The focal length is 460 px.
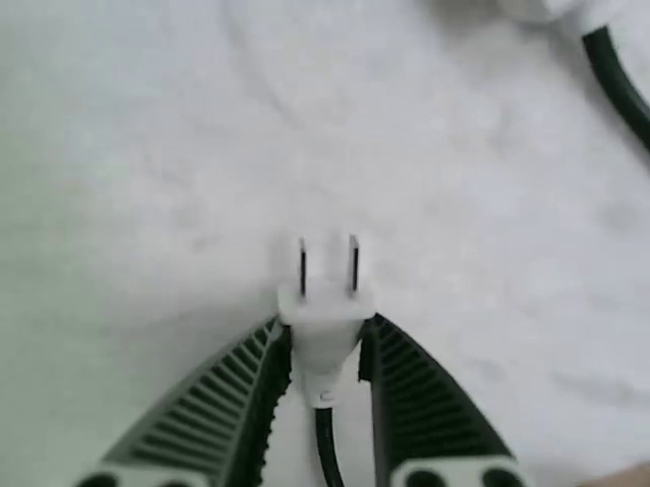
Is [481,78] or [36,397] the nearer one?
[481,78]

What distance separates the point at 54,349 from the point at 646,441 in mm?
196

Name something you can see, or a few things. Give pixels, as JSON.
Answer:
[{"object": "white two-prong plug", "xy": [327, 302]}]

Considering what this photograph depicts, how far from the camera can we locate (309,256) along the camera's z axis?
4.81 inches

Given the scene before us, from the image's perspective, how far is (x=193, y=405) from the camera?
9.3 centimetres

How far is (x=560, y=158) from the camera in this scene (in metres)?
0.114

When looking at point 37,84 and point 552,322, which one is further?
point 552,322

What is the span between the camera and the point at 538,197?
11.8 cm

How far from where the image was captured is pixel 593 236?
0.408ft

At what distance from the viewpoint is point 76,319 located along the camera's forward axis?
0.129 m

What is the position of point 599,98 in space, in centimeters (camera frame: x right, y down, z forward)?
(6.3, -3.4, 10.8)

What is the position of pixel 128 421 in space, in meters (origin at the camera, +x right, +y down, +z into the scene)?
(-0.063, 0.057, 0.147)

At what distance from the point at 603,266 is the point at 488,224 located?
0.037 metres

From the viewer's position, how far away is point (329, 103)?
0.346ft

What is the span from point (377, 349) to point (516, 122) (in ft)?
0.206

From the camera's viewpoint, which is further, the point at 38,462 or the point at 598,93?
the point at 38,462

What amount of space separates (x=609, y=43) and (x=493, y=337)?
0.266 feet

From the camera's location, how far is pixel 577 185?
0.117 metres
